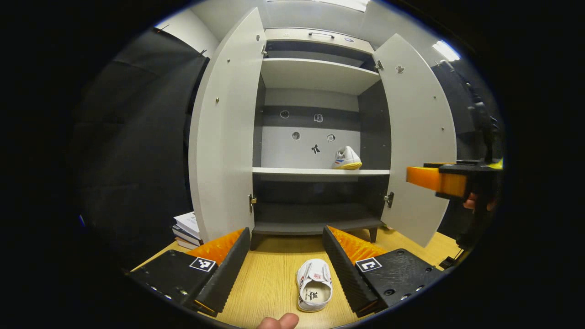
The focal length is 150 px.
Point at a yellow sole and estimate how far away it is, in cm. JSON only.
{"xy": [354, 166], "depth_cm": 40.1}
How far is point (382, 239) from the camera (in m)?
0.462
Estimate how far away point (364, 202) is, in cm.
58.5
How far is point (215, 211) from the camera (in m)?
0.193
